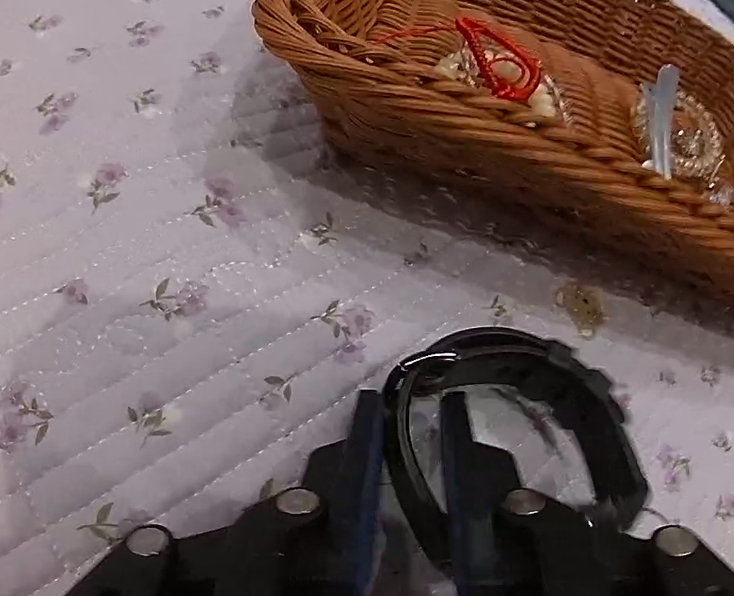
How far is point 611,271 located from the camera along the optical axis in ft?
0.599

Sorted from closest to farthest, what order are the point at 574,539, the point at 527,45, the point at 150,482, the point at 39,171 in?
the point at 574,539, the point at 150,482, the point at 39,171, the point at 527,45

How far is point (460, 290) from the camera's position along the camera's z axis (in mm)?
157

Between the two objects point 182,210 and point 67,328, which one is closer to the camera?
point 67,328

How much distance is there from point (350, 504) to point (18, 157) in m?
0.139

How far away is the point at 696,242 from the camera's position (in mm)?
123

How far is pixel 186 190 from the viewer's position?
13.9 cm

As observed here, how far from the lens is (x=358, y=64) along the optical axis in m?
0.106

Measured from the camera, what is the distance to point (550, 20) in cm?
22.7

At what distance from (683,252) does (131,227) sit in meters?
0.186

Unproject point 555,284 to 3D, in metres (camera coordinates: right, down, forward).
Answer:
(0.069, -0.005, 0.171)

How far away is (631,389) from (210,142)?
0.170 metres

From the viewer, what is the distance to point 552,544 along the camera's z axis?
6.7 centimetres

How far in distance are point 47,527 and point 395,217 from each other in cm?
13.7

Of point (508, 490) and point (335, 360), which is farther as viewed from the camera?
point (335, 360)

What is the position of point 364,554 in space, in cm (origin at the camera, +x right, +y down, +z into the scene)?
(-0.1, 4.2, 7.4)

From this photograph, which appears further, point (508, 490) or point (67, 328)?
point (67, 328)

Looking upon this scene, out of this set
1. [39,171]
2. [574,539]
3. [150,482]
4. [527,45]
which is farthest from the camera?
[527,45]

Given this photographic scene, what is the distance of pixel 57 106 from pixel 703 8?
2.214 ft

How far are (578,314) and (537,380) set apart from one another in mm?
52

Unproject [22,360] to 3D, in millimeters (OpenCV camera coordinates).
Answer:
(-87, 16, 101)

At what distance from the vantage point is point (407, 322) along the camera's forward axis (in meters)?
0.145

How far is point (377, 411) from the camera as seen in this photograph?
11.1 cm
